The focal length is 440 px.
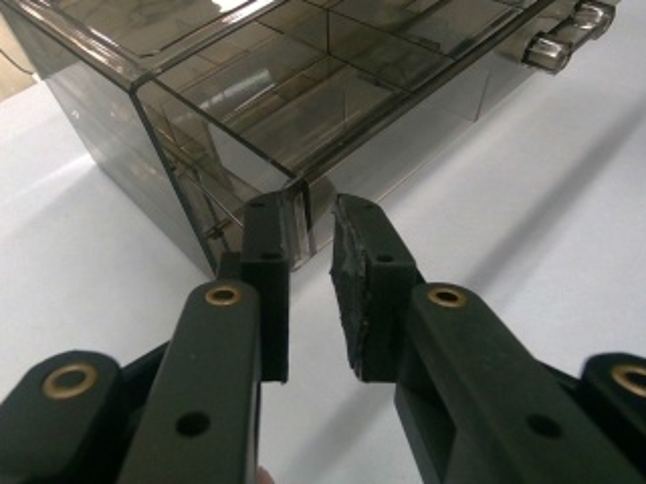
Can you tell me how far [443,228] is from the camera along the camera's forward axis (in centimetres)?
20.8

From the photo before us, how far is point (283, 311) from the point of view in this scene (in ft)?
0.272

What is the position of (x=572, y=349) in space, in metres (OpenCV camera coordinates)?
(0.091, 0.040, 0.171)

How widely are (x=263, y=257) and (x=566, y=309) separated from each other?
0.147 m

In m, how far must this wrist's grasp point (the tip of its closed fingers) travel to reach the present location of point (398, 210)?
0.117

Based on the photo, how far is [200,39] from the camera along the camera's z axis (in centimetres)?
13.0

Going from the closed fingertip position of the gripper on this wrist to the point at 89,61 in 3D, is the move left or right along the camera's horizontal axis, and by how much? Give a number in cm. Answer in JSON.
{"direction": "left", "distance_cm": 6.1}

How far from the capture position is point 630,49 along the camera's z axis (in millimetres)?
281

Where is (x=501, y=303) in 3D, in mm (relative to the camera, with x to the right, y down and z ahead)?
(71, 25, 183)

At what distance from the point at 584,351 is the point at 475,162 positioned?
0.104m

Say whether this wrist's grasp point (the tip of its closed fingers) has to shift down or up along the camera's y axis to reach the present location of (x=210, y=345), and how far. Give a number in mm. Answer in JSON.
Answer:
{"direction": "down", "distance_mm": 20}

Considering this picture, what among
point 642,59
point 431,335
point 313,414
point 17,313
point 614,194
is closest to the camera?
point 431,335

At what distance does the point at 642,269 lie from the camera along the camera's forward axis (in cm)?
19.0

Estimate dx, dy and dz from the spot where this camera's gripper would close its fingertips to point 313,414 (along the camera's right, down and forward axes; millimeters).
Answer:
(2, 68, 52)

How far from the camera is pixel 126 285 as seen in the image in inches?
7.83

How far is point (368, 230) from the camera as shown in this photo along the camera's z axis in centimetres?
9.3

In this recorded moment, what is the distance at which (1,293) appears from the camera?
0.657 ft

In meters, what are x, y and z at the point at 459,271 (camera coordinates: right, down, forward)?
(0.058, 0.013, 0.194)

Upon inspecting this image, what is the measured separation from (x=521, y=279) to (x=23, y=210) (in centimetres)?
25.9

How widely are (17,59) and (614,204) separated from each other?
208.1 cm

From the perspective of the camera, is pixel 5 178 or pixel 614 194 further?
pixel 5 178

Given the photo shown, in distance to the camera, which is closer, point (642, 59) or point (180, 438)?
point (180, 438)

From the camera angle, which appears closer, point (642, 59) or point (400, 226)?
point (400, 226)

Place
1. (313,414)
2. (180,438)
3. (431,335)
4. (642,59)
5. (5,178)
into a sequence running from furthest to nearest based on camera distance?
(642,59), (5,178), (313,414), (431,335), (180,438)

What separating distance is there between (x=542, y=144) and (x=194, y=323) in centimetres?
22.5

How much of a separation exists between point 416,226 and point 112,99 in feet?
0.460

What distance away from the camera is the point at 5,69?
159.7 cm
